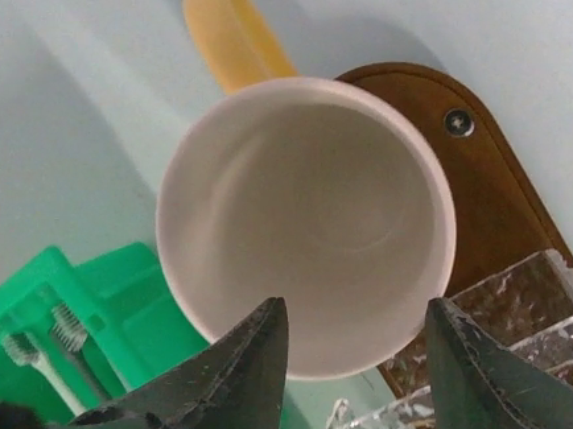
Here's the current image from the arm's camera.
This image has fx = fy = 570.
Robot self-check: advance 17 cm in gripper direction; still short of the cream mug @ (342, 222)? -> No
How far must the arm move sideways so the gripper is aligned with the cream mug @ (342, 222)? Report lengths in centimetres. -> Left 0.6 cm
